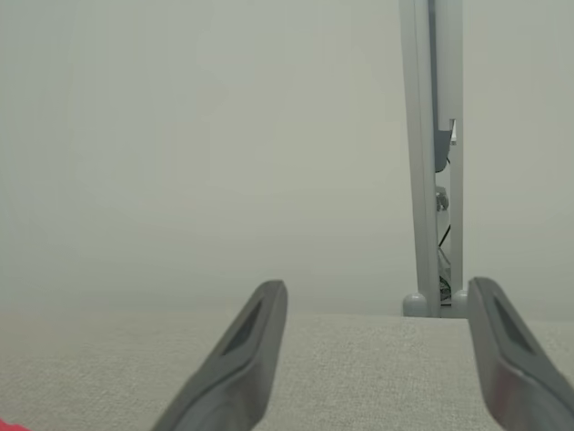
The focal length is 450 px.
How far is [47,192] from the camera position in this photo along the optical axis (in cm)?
84.1

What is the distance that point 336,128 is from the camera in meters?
0.646

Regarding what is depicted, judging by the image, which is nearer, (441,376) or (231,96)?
(441,376)

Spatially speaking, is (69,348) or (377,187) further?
(377,187)

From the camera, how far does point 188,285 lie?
2.656 ft

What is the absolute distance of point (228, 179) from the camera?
28.55 inches

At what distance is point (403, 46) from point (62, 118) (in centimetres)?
54.3

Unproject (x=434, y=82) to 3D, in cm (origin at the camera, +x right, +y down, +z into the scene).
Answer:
(19.7, -18.2, 60.0)

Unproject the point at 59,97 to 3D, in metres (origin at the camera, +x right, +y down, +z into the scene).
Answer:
(-0.349, -0.179, 0.776)

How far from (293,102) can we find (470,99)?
246 millimetres

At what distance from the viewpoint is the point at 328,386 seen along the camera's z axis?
318mm

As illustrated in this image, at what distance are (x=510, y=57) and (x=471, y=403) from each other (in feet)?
1.492

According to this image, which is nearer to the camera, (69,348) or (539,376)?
(539,376)

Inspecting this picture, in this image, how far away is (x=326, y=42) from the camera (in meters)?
0.618

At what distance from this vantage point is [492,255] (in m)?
0.625

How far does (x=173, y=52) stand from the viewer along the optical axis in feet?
2.273

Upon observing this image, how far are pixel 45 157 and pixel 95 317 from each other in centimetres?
40.2

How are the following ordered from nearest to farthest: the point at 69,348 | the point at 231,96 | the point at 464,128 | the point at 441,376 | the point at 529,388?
the point at 529,388 → the point at 441,376 → the point at 69,348 → the point at 464,128 → the point at 231,96

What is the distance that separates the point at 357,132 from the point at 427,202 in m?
0.144

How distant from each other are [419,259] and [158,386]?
43.2 cm

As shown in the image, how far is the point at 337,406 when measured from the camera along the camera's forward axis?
0.966 feet

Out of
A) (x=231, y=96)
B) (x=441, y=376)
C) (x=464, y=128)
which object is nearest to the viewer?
(x=441, y=376)

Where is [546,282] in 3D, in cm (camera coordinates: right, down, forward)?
(38.0, 9.7, 60.6)
